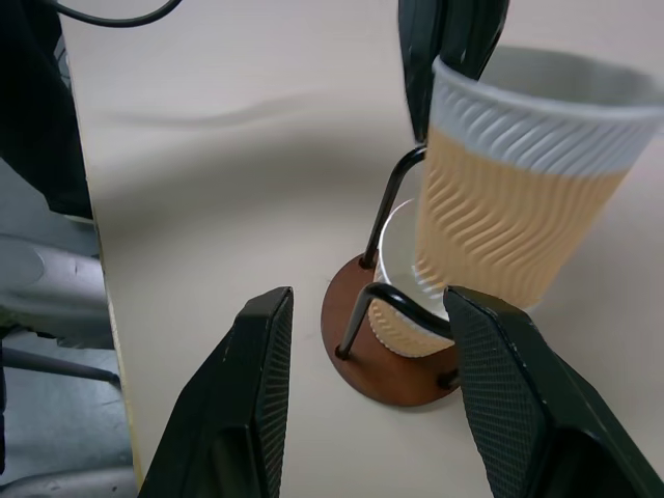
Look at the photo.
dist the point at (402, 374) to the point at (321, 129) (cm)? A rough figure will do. About 20 centimetres.
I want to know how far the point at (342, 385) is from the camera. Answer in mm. It's about 246 millimetres away.
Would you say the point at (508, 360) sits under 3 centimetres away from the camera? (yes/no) no
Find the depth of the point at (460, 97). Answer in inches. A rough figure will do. Its depth is about 5 inches.
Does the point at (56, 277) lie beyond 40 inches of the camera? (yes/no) no
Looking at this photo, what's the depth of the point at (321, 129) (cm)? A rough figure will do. It's about 34 centimetres away.
